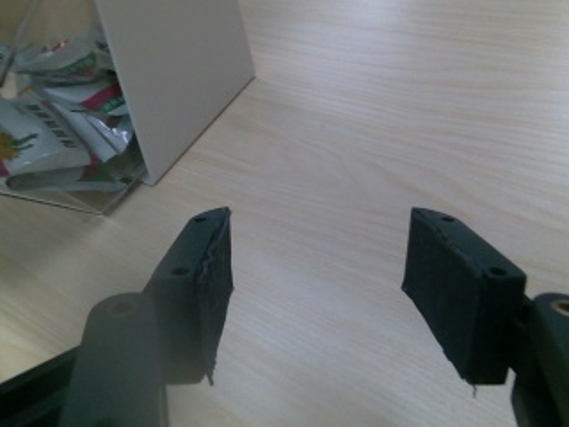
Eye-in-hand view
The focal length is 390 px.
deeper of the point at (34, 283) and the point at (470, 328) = point at (34, 283)
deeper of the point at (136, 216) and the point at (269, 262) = point at (136, 216)
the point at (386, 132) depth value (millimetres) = 244
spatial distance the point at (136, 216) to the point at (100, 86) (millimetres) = 80
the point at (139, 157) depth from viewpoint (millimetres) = 244
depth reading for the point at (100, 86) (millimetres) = 229
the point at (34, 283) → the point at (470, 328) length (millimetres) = 228
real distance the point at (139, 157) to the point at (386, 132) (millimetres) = 157
